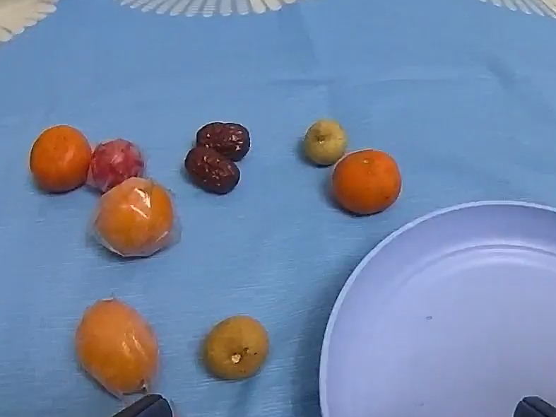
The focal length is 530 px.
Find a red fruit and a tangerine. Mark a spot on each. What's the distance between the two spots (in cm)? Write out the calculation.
Red fruit: at (116, 160), depth ≈ 26.1 cm
Tangerine: at (367, 176), depth ≈ 27.3 cm
Gap in the image plane ≈ 13.6 cm
Depth gap = 27.3 − 26.1 = 1.2 cm
Straight-line distance = √(gap in the image plane² + depth gap²) = √(13.6² + 1.2²) = 13.7 cm
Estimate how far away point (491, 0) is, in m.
0.446
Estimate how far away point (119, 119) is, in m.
0.314
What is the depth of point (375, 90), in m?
0.347
